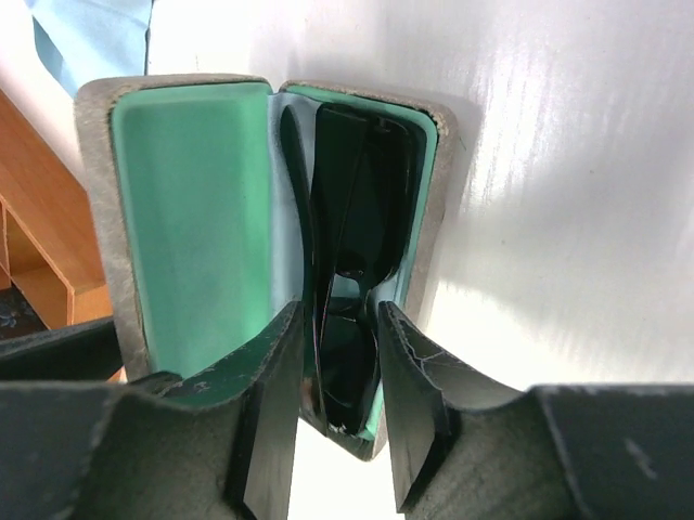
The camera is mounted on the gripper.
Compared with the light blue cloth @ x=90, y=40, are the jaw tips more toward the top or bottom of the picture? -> bottom
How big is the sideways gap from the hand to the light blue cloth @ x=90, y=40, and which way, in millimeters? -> left 128
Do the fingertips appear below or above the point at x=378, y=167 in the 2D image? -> below
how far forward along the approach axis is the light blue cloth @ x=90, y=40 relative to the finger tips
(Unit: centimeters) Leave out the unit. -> 14.0
